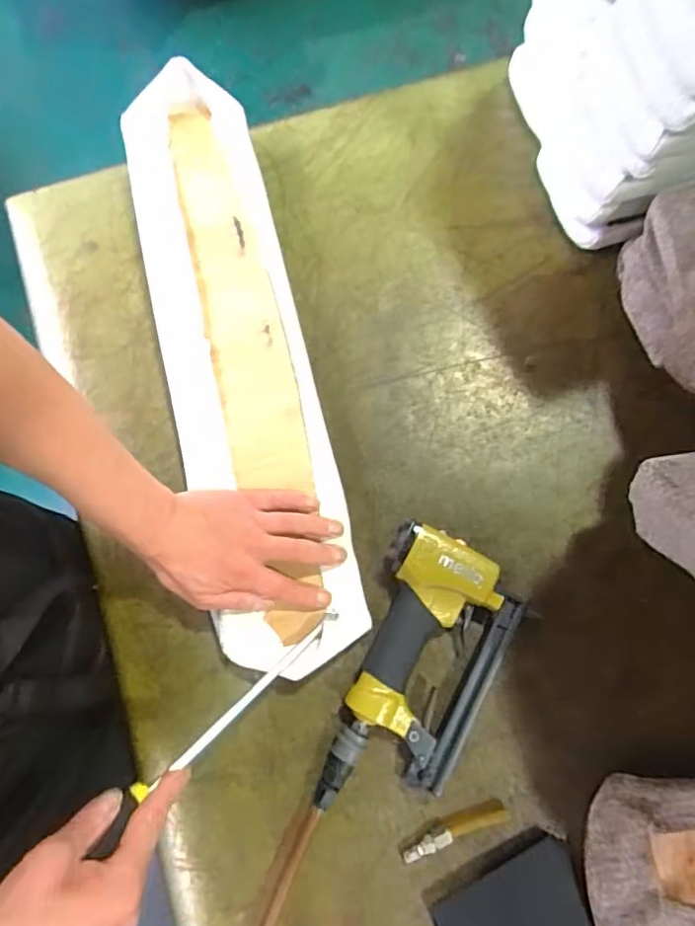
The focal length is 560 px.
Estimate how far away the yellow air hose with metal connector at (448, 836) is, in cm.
46.8
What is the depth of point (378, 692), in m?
0.47
